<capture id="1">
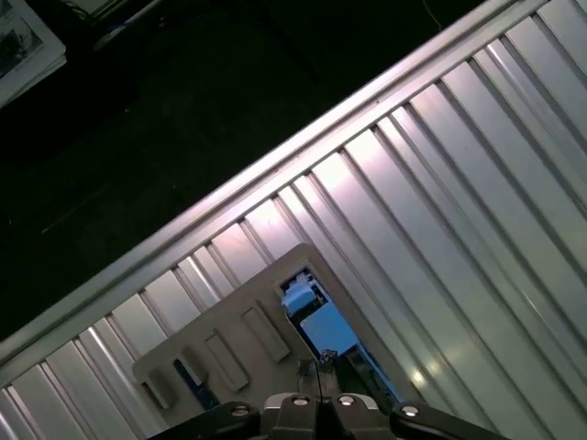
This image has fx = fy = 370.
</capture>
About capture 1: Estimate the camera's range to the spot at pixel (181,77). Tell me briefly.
Maybe 114.0 cm.

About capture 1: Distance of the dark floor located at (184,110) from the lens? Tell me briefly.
Somewhere near 113.0 cm.

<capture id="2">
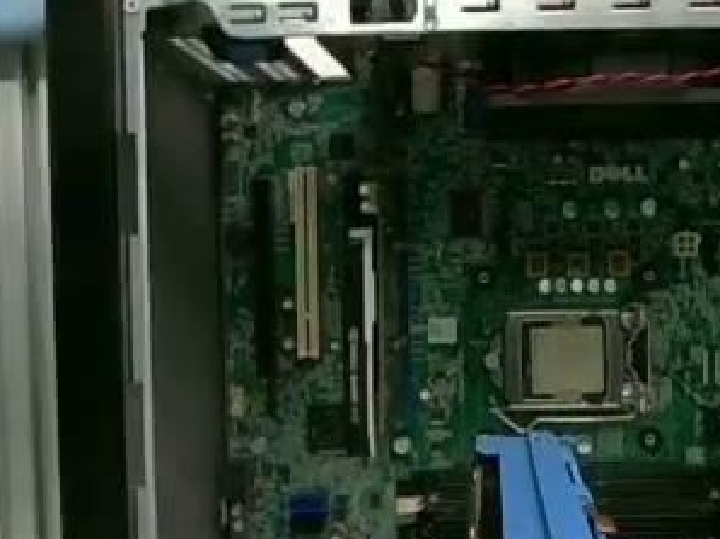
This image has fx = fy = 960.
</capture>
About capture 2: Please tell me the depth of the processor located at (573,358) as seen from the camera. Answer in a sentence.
Its depth is about 42.3 cm.

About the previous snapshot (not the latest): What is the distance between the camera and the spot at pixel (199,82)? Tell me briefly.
113.7 cm, roughly.

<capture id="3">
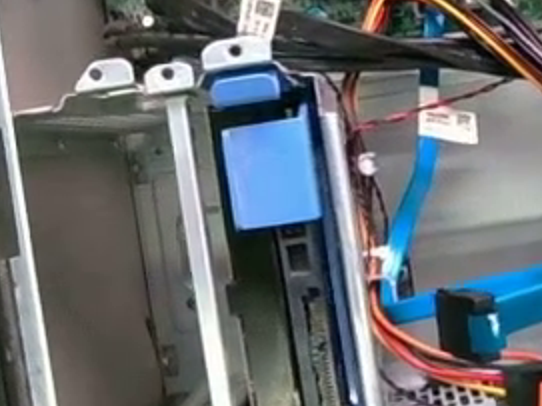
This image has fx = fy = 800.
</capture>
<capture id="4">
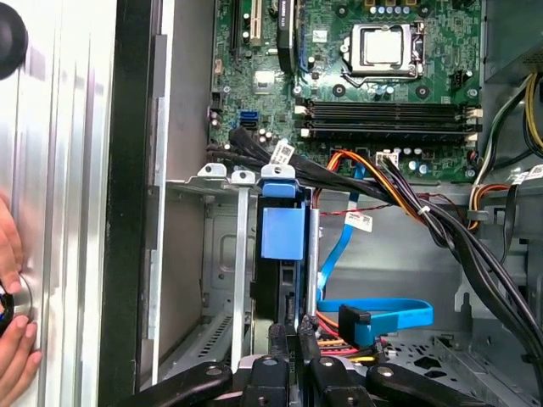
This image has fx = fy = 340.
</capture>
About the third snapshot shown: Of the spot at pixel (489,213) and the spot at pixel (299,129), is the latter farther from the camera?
No

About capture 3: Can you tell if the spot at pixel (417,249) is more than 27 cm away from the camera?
Yes

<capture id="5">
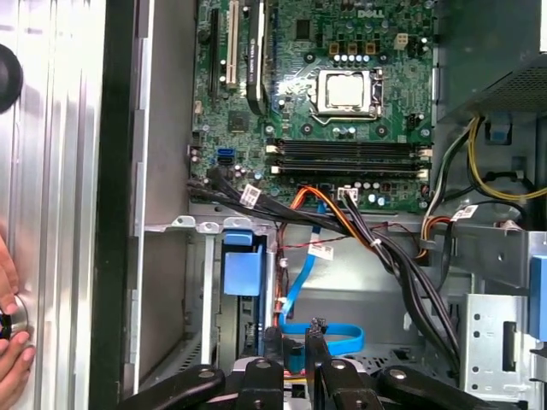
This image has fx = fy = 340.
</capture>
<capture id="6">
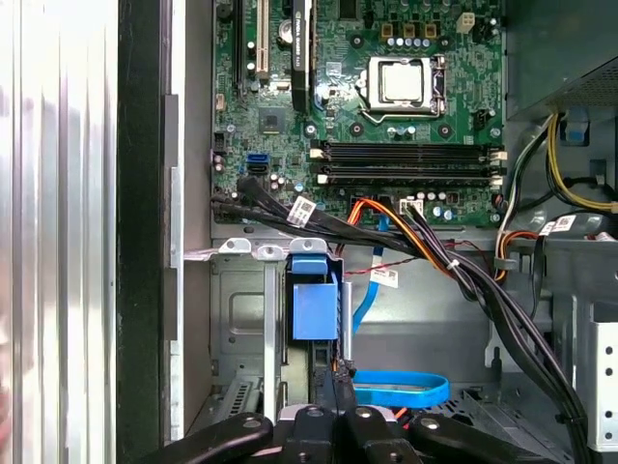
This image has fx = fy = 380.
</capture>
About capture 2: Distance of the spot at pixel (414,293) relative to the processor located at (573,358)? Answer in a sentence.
My estimate is 7.8 cm.

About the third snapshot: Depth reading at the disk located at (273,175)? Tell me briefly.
Somewhere near 20.2 cm.

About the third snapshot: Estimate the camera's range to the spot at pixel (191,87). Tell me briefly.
Approximately 20.2 cm.

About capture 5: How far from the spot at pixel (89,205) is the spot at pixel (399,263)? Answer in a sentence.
It's about 33.2 cm.

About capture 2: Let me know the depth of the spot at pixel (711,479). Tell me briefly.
Around 41.4 cm.

